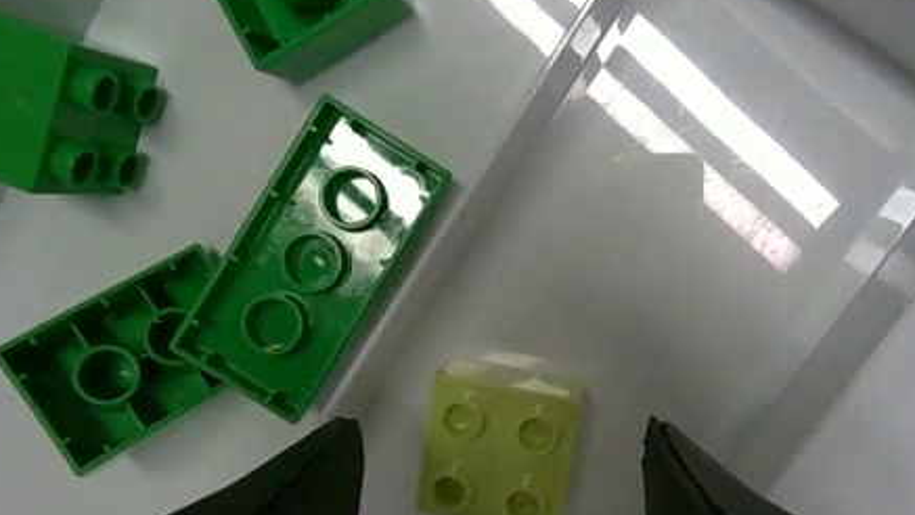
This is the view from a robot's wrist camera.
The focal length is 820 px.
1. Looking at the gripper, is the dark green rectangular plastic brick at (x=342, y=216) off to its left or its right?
Left for the dark green rectangular plastic brick at (x=342, y=216).
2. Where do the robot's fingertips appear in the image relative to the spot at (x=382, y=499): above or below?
In the image, the robot's fingertips are above the spot at (x=382, y=499).
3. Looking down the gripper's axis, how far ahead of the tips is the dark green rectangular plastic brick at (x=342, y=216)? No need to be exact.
53 millimetres or so.
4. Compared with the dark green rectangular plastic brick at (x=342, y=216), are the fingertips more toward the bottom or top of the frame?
The fingertips are nearer the bottom of the frame than the dark green rectangular plastic brick at (x=342, y=216).
